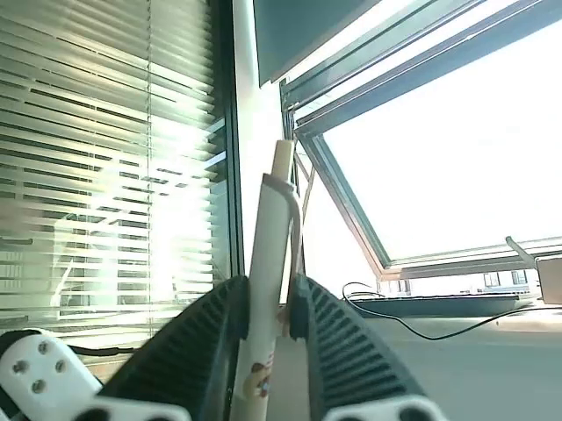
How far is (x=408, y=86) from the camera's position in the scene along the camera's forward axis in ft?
2.575

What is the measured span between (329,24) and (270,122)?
0.856 ft

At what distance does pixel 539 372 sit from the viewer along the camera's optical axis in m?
0.415

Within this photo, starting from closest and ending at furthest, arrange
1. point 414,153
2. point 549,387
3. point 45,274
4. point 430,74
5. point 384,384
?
point 384,384
point 549,387
point 45,274
point 430,74
point 414,153

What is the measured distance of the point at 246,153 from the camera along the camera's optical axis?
918mm

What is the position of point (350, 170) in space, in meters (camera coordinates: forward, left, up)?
(1.003, -0.151, 0.104)

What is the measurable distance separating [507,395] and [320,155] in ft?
2.257

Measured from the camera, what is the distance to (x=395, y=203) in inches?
38.29

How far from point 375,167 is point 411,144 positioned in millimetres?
115

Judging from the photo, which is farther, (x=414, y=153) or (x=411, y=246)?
(x=411, y=246)

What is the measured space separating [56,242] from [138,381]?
69.9cm

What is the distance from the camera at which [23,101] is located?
0.680m

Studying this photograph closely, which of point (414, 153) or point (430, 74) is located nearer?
point (430, 74)

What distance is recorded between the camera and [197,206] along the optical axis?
850mm

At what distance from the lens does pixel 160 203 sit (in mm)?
801

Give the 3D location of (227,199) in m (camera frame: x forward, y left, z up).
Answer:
(0.893, 0.144, 0.027)

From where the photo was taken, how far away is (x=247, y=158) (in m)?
0.918

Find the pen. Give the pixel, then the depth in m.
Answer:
(273, 228), 0.124 m
